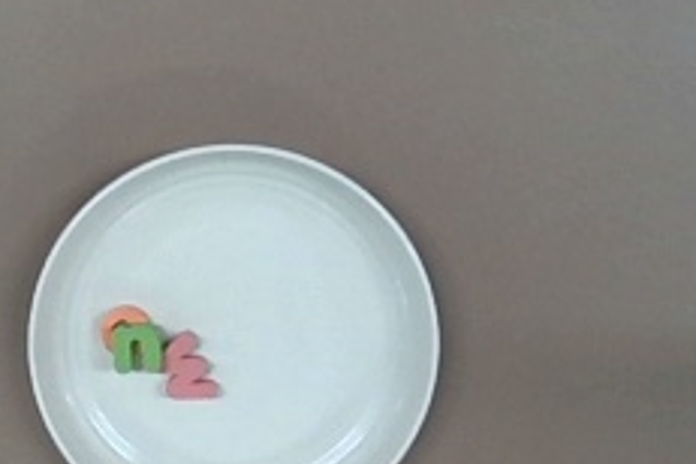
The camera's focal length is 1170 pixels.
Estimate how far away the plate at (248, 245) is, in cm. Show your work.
Real size ≈ 20.0 cm
Opposite edges: (28, 343), (438, 343)
Size in the image = 438 − 28 = 410 px
Depth = focal length × real size ÷ size in the image = 1170 × 20.0 ÷ 410 = 57.1 cm
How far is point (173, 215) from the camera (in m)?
0.570
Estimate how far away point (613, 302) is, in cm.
58.4
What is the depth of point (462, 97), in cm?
56.4
